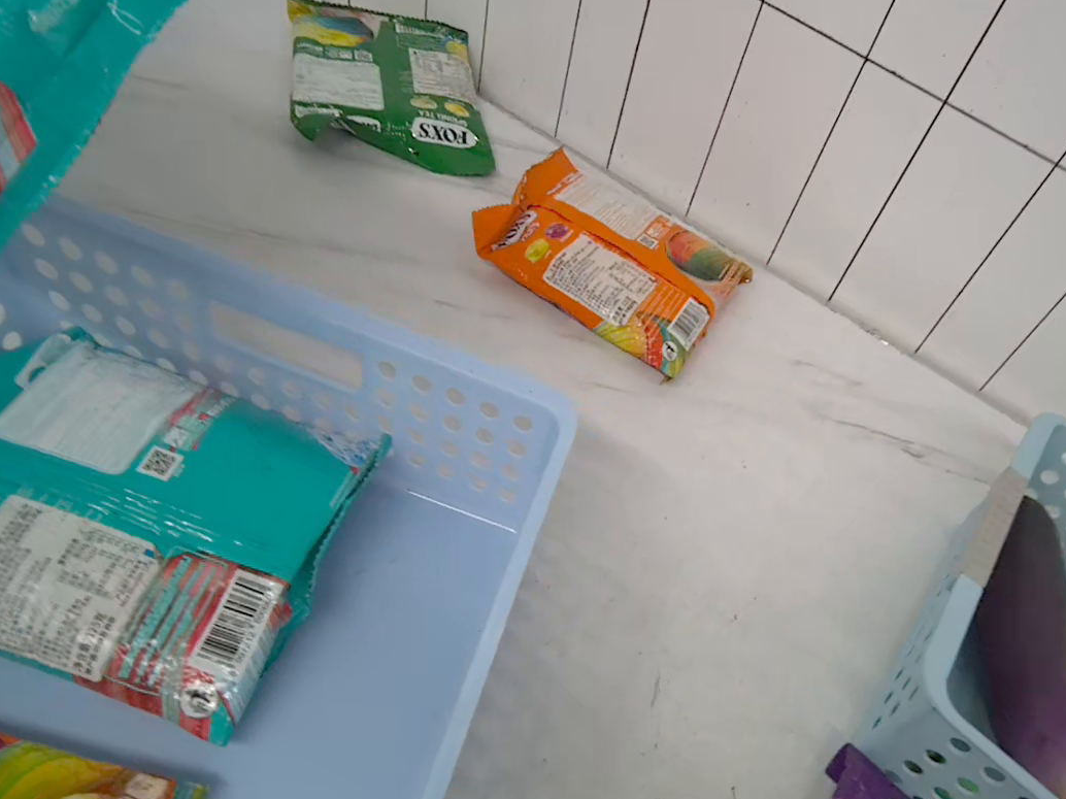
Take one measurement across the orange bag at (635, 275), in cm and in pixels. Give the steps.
Actual size ≈ 15.1 cm
Edge pixels: (514, 199), (709, 322)
Size in the image = √((709 − 514)² + (322 − 199)²) = 231 px
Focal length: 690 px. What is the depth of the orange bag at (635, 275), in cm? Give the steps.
Distance = focal length × actual size / size in the image = 690 × 15.1 / 231 = 45.1 cm
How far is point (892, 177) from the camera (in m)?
0.49
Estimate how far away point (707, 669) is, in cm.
32.8
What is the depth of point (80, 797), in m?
0.22
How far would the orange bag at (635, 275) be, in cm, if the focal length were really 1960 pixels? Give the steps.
Distance = focal length × actual size / size in the image = 1960 × 15.1 / 231 = 128.1 cm
